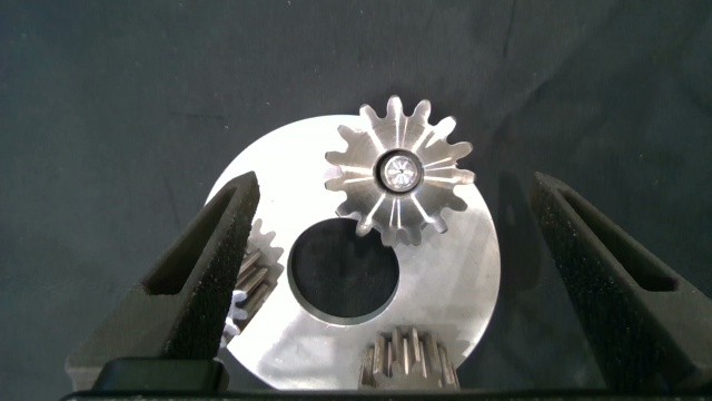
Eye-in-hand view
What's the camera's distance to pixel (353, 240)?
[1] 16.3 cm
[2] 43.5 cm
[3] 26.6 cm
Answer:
1
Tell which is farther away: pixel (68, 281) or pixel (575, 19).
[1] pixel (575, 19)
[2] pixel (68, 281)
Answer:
2
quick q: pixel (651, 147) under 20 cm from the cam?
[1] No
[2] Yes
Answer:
2
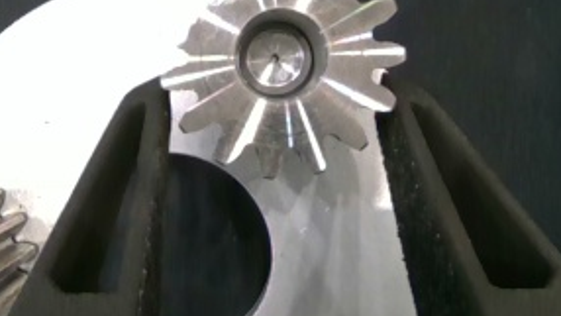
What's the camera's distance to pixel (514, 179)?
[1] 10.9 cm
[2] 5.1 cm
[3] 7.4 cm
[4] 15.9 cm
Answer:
4
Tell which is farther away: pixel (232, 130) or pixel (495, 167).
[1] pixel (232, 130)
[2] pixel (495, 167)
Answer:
2
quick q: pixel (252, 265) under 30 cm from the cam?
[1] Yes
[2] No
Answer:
1
